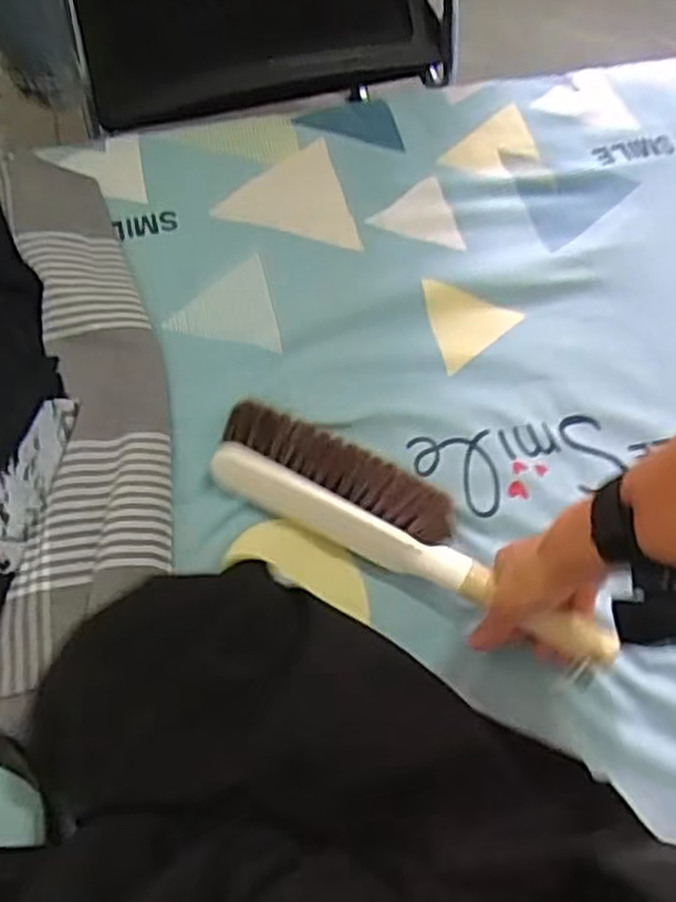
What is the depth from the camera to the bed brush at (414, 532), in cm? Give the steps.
Opposite edges: (218, 445), (617, 639)
Actual size parallel to the image plane ≈ 35.6 cm
Size in the image = √((617 - 218)² + (639 - 445)²) = 444 px
Focal length ≈ 790 px
Distance = focal length · actual size / size in the image = 790 · 35.6 / 444 = 63.3 cm
